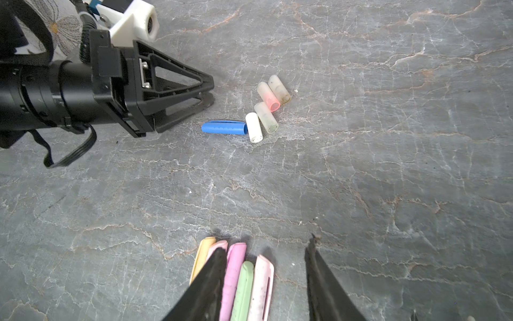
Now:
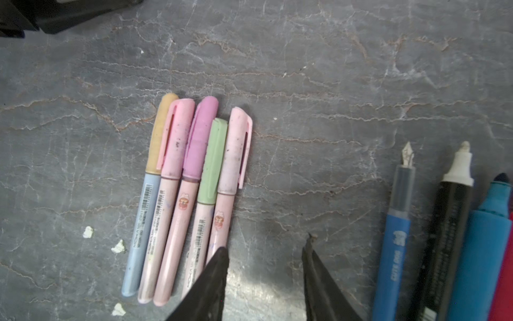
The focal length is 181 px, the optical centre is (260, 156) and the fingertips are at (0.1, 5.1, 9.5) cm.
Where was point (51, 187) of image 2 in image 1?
[108, 307]
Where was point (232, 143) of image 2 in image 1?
[256, 292]
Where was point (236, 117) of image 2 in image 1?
[260, 267]
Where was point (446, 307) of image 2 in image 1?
out of view
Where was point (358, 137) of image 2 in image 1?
[368, 292]
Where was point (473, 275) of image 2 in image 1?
out of view
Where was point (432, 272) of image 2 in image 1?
out of view
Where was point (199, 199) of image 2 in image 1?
out of view
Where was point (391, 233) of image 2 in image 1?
out of view
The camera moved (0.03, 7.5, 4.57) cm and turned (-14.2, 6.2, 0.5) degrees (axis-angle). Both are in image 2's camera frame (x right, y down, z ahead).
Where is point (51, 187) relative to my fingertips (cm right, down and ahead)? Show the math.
In image 1: (108, 307)
Lens distortion: small, but non-square pixels can throw off triangulation
Depth by eye ≈ 15.4 cm
Right of the camera ≈ -17.9 cm
Down from the camera ≈ 2.5 cm
Offset = (right, down, depth) − fingertips = (-17.9, 2.5, 15.4) − (0.1, 5.1, 9.5) = (-18.0, -2.6, 5.9) cm
Between the fingers? no
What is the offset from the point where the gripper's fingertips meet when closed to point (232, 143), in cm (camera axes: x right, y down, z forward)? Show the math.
In image 1: (256, 292)
Lens distortion: small, but non-square pixels can throw off triangulation
Depth by eye ≈ 12.8 cm
Right of the camera = (x − centre x) × depth ÷ focal length = (232 − 260) × 12.8 ÷ 181 = -2.0 cm
Down from the camera = (y − centre y) × depth ÷ focal length = (143 − 156) × 12.8 ÷ 181 = -0.9 cm
Offset = (right, down, depth) − fingertips = (-2.0, -0.9, 12.8) − (0.1, 5.1, 9.5) = (-2.1, -6.0, 3.3) cm
Between the fingers? no
